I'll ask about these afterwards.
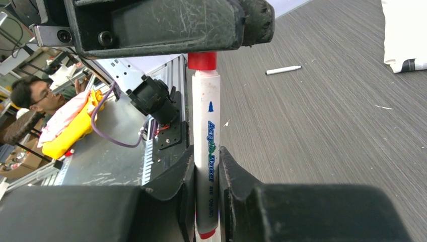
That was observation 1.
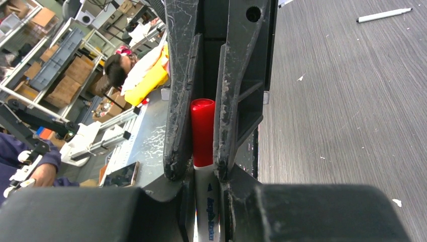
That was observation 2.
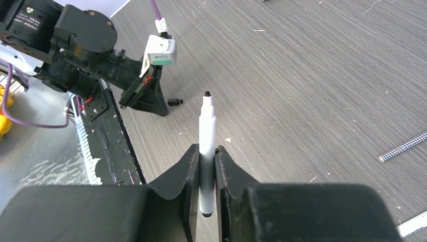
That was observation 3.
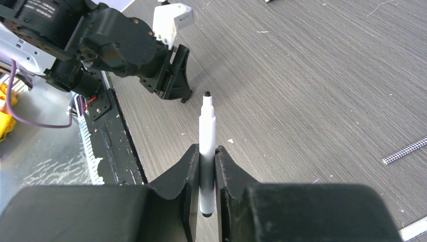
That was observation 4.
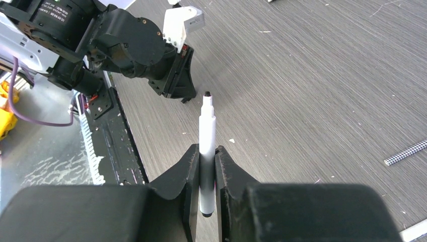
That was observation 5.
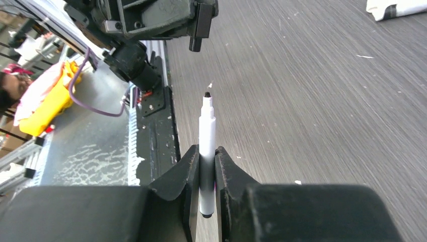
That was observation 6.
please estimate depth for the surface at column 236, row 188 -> 7.7 cm
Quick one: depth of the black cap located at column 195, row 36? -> 15.2 cm
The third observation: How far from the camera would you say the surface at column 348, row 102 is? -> 34.2 cm
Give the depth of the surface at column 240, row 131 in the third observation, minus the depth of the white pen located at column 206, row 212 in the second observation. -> 28.6 cm
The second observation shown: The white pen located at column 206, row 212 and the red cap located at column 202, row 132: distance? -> 4.4 cm
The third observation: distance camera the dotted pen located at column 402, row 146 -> 29.0 cm
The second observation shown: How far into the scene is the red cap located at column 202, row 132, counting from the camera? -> 10.2 cm
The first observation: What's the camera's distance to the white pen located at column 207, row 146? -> 10.4 cm
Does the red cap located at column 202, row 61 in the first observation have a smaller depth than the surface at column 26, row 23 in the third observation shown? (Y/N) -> Y
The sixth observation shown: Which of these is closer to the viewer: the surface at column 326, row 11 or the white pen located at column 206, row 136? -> the white pen located at column 206, row 136
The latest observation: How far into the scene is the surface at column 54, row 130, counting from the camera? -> 73.3 cm
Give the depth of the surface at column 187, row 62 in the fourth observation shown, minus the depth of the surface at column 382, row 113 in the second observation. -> 18.1 cm
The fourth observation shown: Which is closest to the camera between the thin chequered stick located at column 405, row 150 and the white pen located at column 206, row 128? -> the white pen
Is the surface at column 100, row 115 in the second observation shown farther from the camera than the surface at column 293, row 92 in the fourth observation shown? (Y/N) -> Y
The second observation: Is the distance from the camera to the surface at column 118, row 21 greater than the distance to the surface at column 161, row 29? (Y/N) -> Y
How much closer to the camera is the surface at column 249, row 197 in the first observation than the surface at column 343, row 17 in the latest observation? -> 37.2 cm
